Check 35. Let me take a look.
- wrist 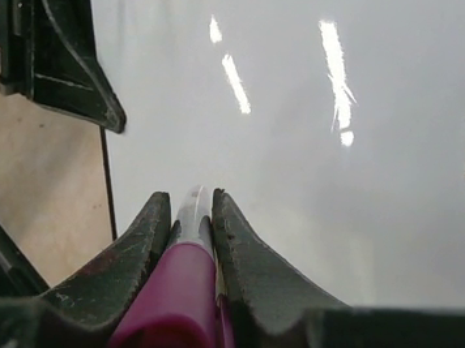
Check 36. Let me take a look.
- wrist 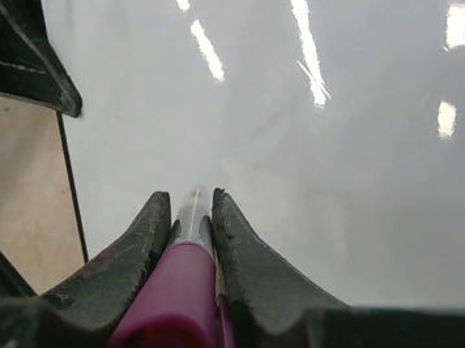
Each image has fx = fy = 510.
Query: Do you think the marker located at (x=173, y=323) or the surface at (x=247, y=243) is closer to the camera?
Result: Weighing the marker located at (x=173, y=323) against the surface at (x=247, y=243) for camera distance, the nearer is the marker located at (x=173, y=323).
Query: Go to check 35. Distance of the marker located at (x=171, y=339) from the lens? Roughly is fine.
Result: Seen from the camera, the marker located at (x=171, y=339) lies at a depth of 6 cm.
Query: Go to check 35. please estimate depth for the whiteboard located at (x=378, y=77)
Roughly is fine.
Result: In camera coordinates, the whiteboard located at (x=378, y=77) has a depth of 22 cm.
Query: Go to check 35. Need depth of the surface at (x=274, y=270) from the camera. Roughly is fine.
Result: The surface at (x=274, y=270) lies at roughly 9 cm from the camera.
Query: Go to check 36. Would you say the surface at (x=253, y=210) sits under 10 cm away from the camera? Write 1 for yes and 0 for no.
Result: 0
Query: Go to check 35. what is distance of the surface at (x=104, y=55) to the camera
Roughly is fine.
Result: From where the picture was taken, the surface at (x=104, y=55) is about 34 cm away.
